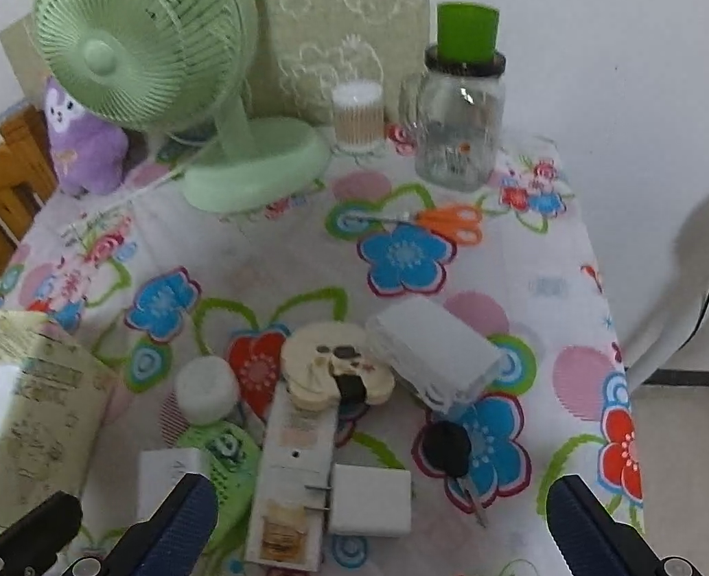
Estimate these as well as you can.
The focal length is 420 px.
> depth from camera for the surface at (437, 125)
36.7 centimeters
> does the surface at (33, 375) exceed 41 centimeters in distance from the camera
No
> Give the depth of the surface at (24, 361) relative to the camera.
21.3 centimeters
> What's the camera's distance to the surface at (38, 231)?
47.5 centimeters
> Where along the depth axis is the surface at (82, 73), counting from the camera?
25.8 centimeters
> Which one is more in the foreground, the surface at (268, 199) or the surface at (208, 133)?
The surface at (268, 199)
